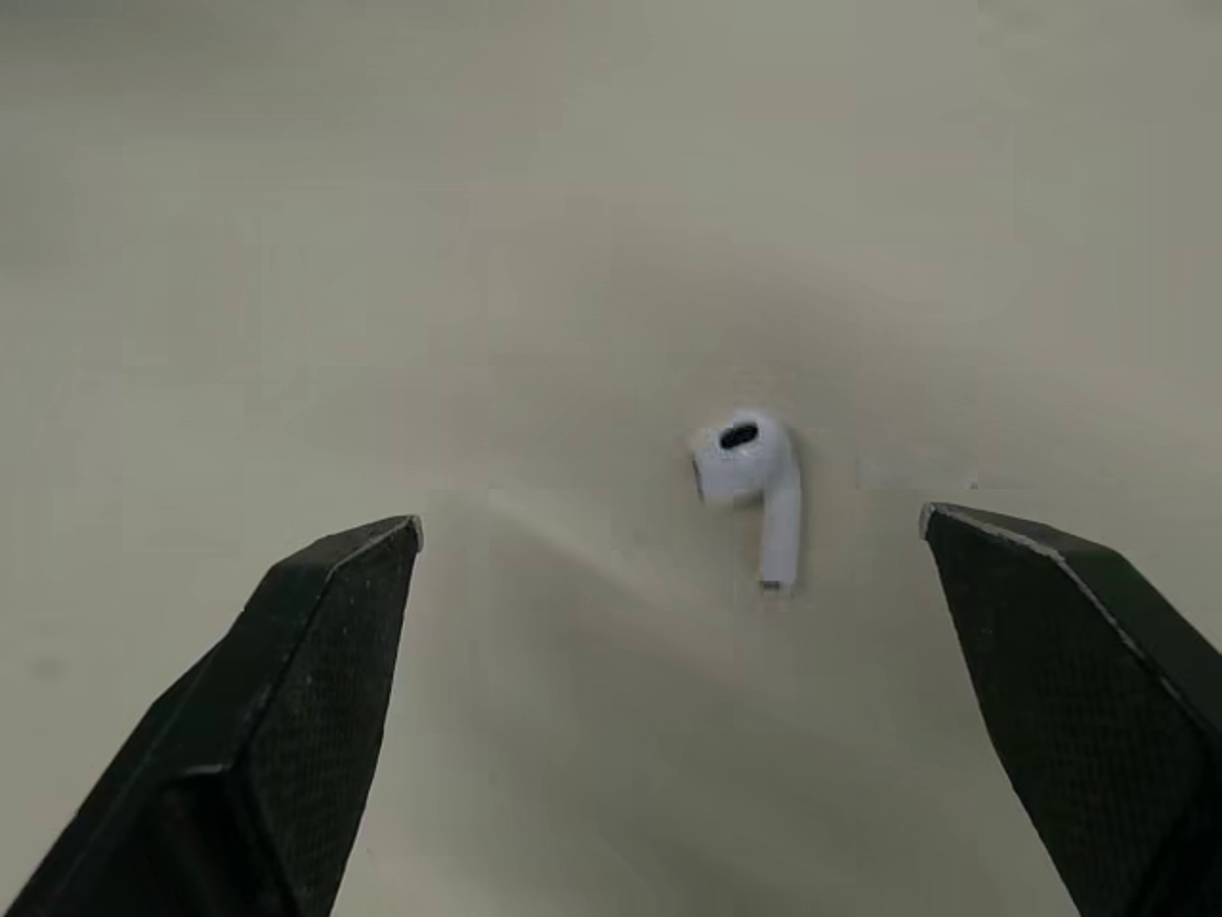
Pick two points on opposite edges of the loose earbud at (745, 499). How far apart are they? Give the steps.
Physical span ≈ 1.7 cm
Edges: (703, 499), (800, 499)
Span in pixels = 800 - 703 = 97 px
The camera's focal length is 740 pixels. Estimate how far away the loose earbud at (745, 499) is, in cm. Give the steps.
Distance = focal length · physical span / span in pixels = 740 · 1.7 / 97 = 13.0 cm
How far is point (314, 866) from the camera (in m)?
0.065
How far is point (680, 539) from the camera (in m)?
0.131
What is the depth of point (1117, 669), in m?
0.064
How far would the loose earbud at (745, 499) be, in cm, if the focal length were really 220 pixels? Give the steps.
Distance = focal length · physical span / span in pixels = 220 · 1.7 / 97 = 3.9 cm
